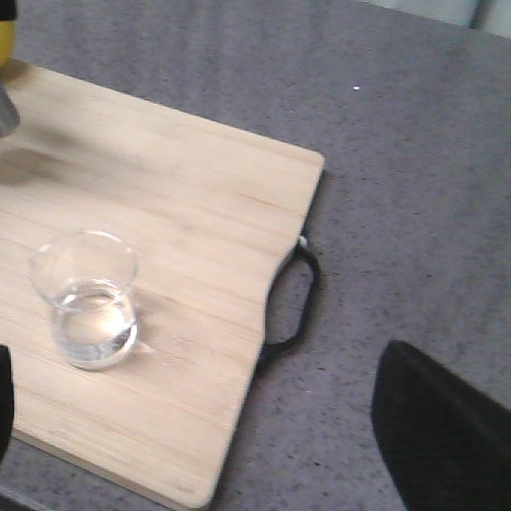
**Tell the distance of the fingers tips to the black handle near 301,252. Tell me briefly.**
Close to 255 mm.

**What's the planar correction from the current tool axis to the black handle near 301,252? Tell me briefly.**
Move the gripper 69 mm right and 68 mm down.

